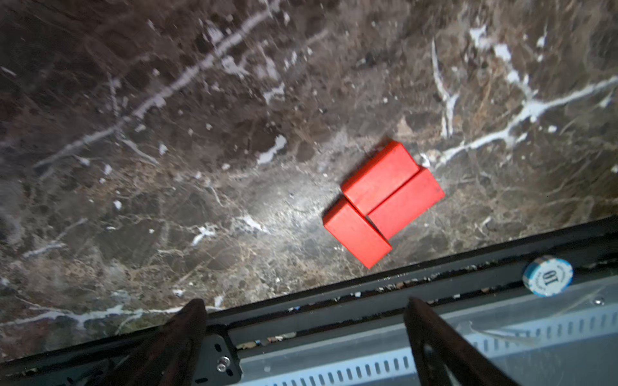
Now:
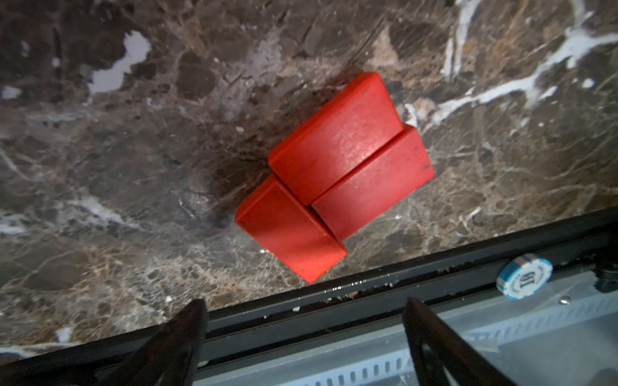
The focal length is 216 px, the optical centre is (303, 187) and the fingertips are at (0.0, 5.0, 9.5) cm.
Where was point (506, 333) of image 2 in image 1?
[548, 333]
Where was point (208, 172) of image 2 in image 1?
[307, 199]
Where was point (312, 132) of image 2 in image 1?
[365, 174]
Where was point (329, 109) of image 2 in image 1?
[374, 161]
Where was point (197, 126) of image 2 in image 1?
[303, 175]
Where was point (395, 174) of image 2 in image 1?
[417, 195]
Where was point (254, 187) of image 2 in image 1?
[332, 206]
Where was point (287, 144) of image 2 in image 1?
[351, 181]
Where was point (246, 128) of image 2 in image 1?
[328, 174]
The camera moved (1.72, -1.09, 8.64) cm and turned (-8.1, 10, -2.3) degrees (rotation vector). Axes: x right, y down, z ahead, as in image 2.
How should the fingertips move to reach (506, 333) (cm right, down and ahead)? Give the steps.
Match in image 1: (548, 333)
Lens distortion: small
Without the rotation = (548, 333) rotated by (8.1, -10, 2.3) degrees = (458, 282)
Parallax in y = 282 - 333 = -51 px
Pixels from centre = 282 - 187 = 95 px
Depth = (focal length × move down - pixels from centre × move ahead) / parallax = (216 × (-1.09) - 95 × 8.64) / (-51) = (-235.44 - 820.8) / (-51) = -1056.24 / (-51) = 20.7 cm
Right of the camera ≈ 19.5 cm
Down from the camera ≈ 13.1 cm
Offset = (right, down, depth) - fingertips = (19.5, 13.1, 20.7) - (0.0, 5.0, 9.5) = (19.5, 8.1, 11.2) cm
Is that point where the fingertips would close? no
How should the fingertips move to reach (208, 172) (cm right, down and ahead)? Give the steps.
Match in image 1: (307, 199)
Lens distortion: small
Without the rotation = (307, 199) rotated by (8.1, -10, 2.3) degrees = (269, 168)
Parallax in x = 269 - 208 = 61 px
Pixels from centre = 269 - 303 = -34 px
Depth = (focal length × move right - pixels from centre × move ahead) / parallax = (216 × 1.72 - (-34) × 8.64) / 61 = (371.52 - (-293.76)) / 61 = 665.28 / 61 = 10.9 cm
Right of the camera = (x - centre x) × depth / focal length = (208 - 303) × 10.9 / 216 = -4.8 cm
Down from the camera = (y - centre y) × depth / focal length = (172 - 187) × 10.9 / 216 = -0.8 cm
Offset = (right, down, depth) - fingertips = (-4.8, -0.8, 10.9) - (0.0, 5.0, 9.5) = (-4.8, -5.8, 1.4) cm
Is that point where the fingertips would close? no
